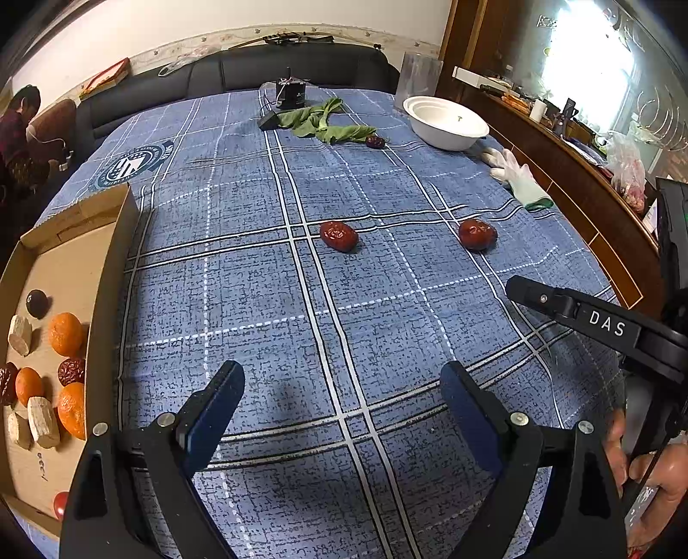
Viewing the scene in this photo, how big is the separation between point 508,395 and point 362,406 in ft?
0.348

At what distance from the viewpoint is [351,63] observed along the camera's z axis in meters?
0.936

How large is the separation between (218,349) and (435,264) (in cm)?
17.9

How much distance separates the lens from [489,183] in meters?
0.305

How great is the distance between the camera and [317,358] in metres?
0.156

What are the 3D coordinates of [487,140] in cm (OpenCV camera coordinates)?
(30.7, -31.6, 43.4)

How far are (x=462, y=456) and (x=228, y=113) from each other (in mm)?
593

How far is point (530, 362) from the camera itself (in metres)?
0.162

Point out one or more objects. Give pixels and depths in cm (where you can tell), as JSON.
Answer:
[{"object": "white bowl", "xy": [445, 125]}, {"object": "cardboard tray", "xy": [102, 275]}, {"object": "white glove", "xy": [518, 179], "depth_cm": 31.2}]

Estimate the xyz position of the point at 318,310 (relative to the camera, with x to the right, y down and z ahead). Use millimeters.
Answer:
(-16, 14, 176)

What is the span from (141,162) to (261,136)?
193 mm

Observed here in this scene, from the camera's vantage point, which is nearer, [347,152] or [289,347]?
[289,347]

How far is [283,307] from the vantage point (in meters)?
0.174

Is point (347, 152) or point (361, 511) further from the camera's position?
point (347, 152)

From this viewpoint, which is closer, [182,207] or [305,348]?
[305,348]

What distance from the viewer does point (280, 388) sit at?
14.2 cm

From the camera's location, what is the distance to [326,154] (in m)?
0.301

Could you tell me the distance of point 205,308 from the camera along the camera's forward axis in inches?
6.51
